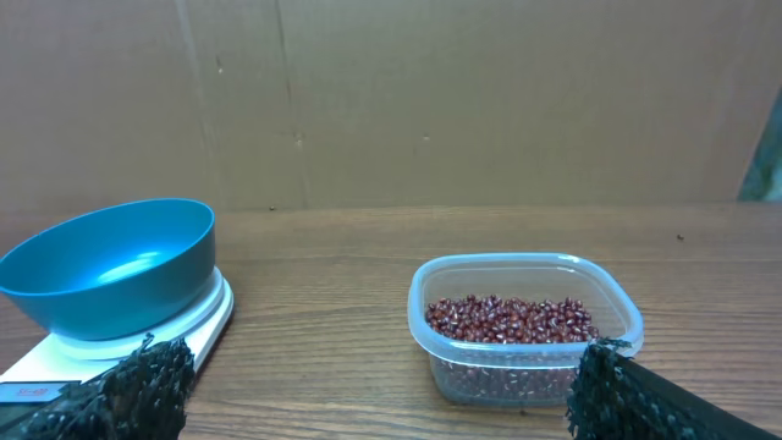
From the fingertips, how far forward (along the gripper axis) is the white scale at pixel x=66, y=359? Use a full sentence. The fingertips would draw level with the white scale at pixel x=66, y=359 after a forward move of 17.6 centimeters.
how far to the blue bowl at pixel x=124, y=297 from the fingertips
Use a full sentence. Measured at the fingertips, my distance to the blue bowl at pixel x=124, y=297 is 28.7 centimeters.
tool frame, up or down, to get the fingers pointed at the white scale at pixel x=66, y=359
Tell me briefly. It's down.
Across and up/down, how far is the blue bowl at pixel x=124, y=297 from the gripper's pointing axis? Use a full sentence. It's 20.2 centimeters left and 10.8 centimeters down in the gripper's frame.
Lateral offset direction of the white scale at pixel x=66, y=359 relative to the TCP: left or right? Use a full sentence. With respect to the fingers, the white scale at pixel x=66, y=359 is located on the left.
